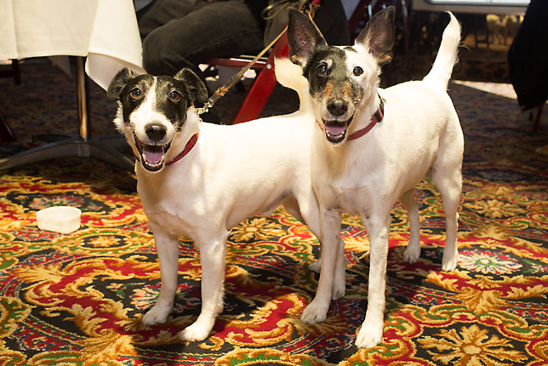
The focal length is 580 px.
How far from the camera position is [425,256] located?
2321mm

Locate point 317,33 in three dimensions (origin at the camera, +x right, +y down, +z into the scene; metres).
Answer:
(0.12, -0.42, 1.63)

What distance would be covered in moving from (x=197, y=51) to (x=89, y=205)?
0.95 meters

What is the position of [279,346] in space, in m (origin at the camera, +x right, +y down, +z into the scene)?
(0.02, 0.48, 1.70)

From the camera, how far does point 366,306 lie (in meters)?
1.94

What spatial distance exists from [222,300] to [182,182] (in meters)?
0.41

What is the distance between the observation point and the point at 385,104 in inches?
68.0

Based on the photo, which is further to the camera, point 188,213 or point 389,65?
point 389,65

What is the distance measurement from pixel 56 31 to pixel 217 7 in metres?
0.68

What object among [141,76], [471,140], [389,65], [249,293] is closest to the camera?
[141,76]

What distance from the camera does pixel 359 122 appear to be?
63.7 inches

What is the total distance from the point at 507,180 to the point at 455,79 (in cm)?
374

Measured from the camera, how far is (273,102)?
17.3 feet

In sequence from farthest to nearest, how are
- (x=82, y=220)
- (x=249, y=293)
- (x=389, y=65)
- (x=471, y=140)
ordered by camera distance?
(x=389, y=65) > (x=471, y=140) > (x=82, y=220) > (x=249, y=293)

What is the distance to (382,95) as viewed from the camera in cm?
176

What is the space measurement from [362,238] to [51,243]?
4.24 ft

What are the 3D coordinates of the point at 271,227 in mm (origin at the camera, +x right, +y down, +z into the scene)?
(-9, 200, 2614)

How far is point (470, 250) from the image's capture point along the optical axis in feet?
7.79

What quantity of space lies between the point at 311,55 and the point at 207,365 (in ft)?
2.97

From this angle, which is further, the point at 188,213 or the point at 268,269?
the point at 268,269

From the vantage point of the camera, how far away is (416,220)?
2269 mm

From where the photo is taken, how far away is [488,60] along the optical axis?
6.45 metres

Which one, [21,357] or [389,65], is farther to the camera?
[389,65]
